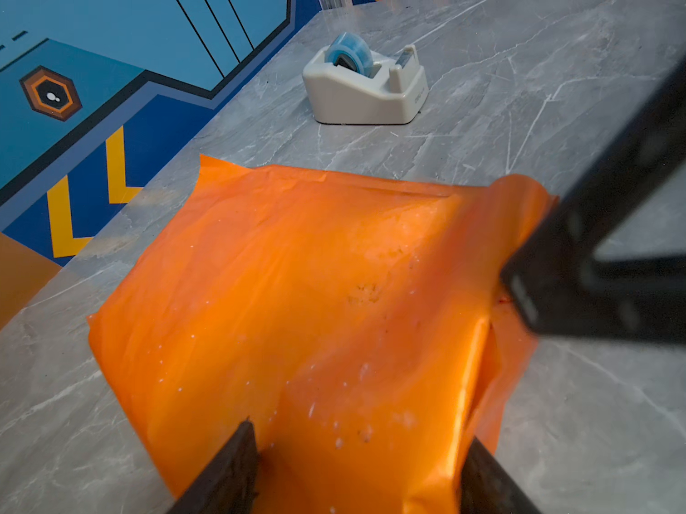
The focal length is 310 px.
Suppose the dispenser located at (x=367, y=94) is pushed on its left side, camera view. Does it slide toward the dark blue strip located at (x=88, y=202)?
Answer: No
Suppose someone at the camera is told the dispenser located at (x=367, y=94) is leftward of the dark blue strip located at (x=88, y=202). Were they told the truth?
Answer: No
